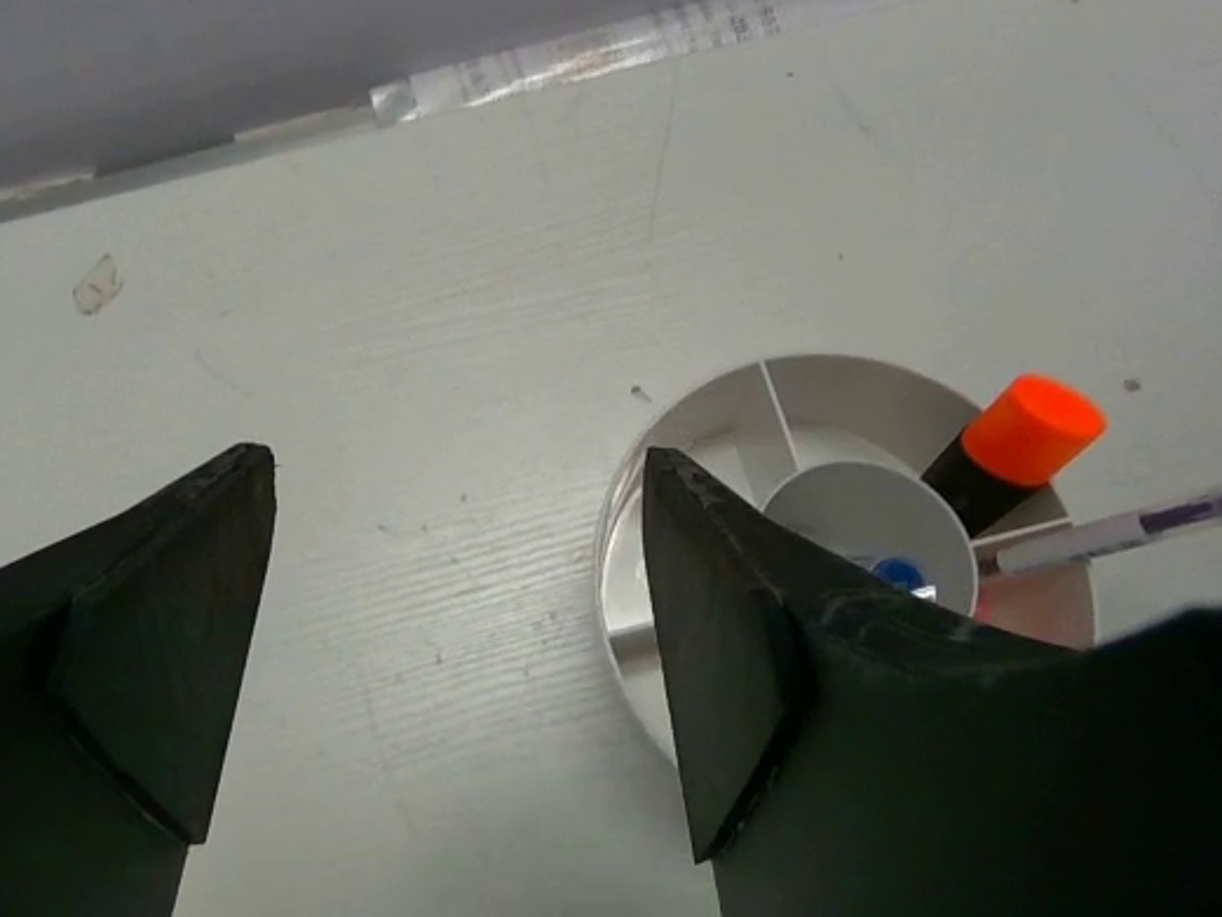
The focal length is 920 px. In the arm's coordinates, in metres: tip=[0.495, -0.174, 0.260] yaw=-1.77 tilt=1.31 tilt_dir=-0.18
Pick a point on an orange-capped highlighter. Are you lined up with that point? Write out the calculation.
Orange-capped highlighter: pixel (1033, 430)
Spot straight below the gripper: (518, 653)
Offset right in the image: about 0.150 m
Offset up in the image: about 0.044 m
Image right, in the arm's axes = (cos(yaw), sin(yaw)) = (cos(-1.77), sin(-1.77)) = (-0.198, -0.980)
Image up, in the arm's axes = (-sin(yaw), cos(yaw)) = (0.980, -0.198)
Move = offset right * image right + offset up * image up = 0.150 * (-0.198, -0.980) + 0.044 * (0.980, -0.198) = (0.013, -0.156) m
New position = tip + move = (0.495, -0.174) + (0.013, -0.156) = (0.508, -0.330) m
Length of the move = sqrt(0.013^2 + (-0.156)^2) = 0.157 m
Lined up (within 0.02 m)? 0.157 >= 0.02, so no
